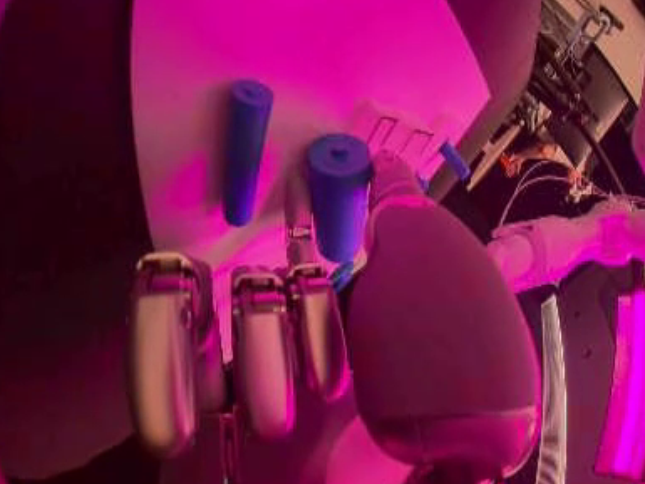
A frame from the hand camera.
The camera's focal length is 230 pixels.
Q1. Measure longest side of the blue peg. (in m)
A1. around 0.053 m

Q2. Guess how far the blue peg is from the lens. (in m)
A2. around 0.074 m

